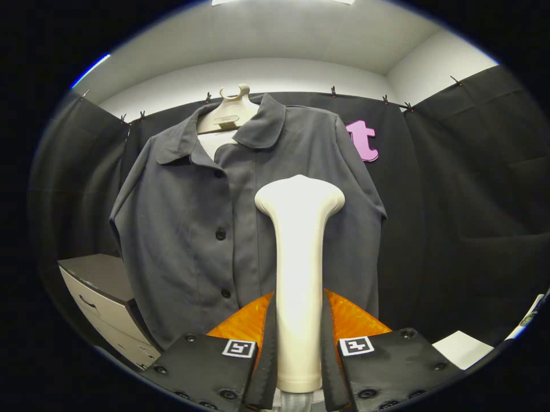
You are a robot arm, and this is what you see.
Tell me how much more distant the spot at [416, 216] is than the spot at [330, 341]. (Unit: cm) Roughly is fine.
80 cm
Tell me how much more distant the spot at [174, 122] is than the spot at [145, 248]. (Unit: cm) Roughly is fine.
75 cm
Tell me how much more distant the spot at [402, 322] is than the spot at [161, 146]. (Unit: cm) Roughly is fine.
44 cm
